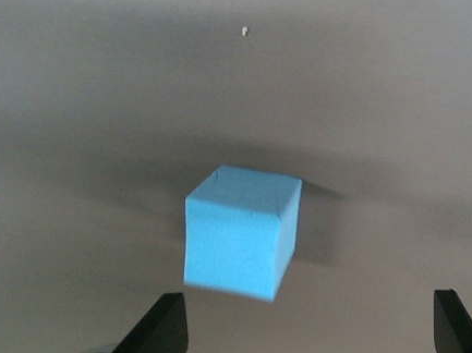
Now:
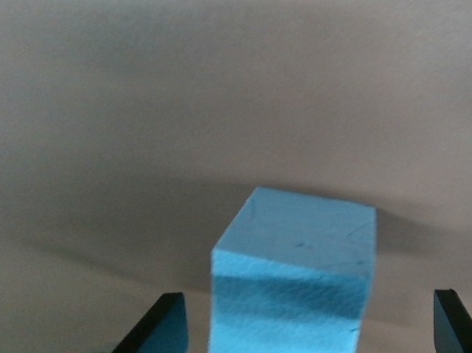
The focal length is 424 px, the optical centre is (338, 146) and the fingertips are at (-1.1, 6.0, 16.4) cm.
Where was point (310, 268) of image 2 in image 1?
[244, 209]
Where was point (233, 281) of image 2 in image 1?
[198, 217]
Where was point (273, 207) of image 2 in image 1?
[230, 177]
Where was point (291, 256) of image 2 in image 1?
[234, 204]
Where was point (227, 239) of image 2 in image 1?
[196, 193]
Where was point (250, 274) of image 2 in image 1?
[208, 212]
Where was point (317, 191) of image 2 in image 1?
[264, 167]
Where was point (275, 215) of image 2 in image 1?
[230, 181]
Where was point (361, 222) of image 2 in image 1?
[286, 187]
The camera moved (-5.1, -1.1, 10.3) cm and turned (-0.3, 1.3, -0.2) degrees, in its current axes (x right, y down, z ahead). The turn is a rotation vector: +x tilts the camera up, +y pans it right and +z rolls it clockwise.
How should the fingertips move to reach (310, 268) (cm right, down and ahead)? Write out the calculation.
Match in image 1: (244, 209)
Lens distortion: small
Corrected for the turn = (244, 209) rotated by (0.3, -1.3, 0.2) degrees = (234, 207)
Disparity in x = 234 - 310 = -76 px
Pixels from centre = 234 - 338 = -104 px
Depth = (focal length * move right - pixels from centre * move ahead) / disparity = (424 * (-5.1) - (-104) * 10.3) / (-76) = (-2162.4 - (-1071.2)) / (-76) = -1091.2 / (-76) = 14.4 cm
Right of the camera = (x - centre x) * depth / focal length = (310 - 338) * 14.4 / 424 = -1.0 cm
Down from the camera = (y - centre y) * depth / focal length = (268 - 146) * 14.4 / 424 = 4.1 cm
Offset = (right, down, depth) - fingertips = (-1.0, 4.1, 14.4) - (-1.1, 6.0, 16.4) = (0.1, -1.9, -2.0) cm
Would the fingertips close on that exact spot? no
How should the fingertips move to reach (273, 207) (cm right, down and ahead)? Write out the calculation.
Match in image 1: (230, 177)
Lens distortion: small
Corrected for the turn = (230, 177) rotated by (0.3, -1.3, 0.2) degrees = (220, 175)
Disparity in x = 220 - 273 = -53 px
Pixels from centre = 220 - 338 = -118 px
Depth = (focal length * move right - pixels from centre * move ahead) / disparity = (424 * (-5.1) - (-118) * 10.3) / (-53) = (-2162.4 - (-1215.4)) / (-53) = -947 / (-53) = 17.9 cm
Right of the camera = (x - centre x) * depth / focal length = (273 - 338) * 17.9 / 424 = -2.7 cm
Down from the camera = (y - centre y) * depth / focal length = (207 - 146) * 17.9 / 424 = 2.6 cm
Offset = (right, down, depth) - fingertips = (-2.7, 2.6, 17.9) - (-1.1, 6.0, 16.4) = (-1.6, -3.4, 1.5) cm
Would the fingertips close on that exact spot? no
